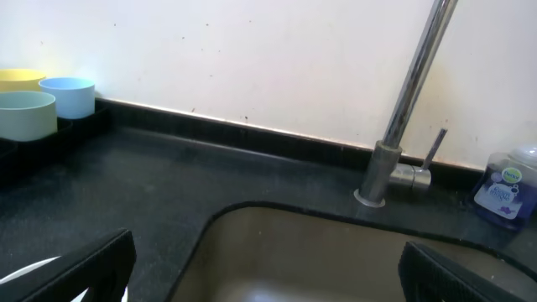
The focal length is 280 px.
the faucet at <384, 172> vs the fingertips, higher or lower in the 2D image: higher
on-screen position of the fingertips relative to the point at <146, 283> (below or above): above
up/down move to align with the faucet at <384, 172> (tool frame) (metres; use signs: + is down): 0.134
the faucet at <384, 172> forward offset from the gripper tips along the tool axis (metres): 0.267
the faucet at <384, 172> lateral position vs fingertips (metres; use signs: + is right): 0.163
